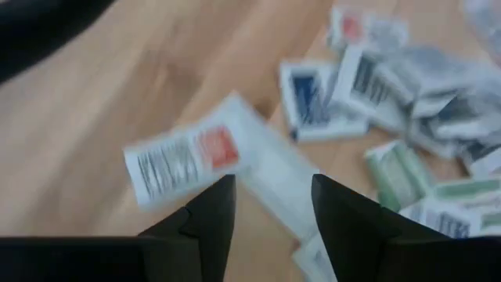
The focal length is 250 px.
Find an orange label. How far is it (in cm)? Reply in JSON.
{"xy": [220, 152], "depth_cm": 13.4}
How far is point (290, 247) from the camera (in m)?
0.125
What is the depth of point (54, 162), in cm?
11.9
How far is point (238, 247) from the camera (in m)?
0.121
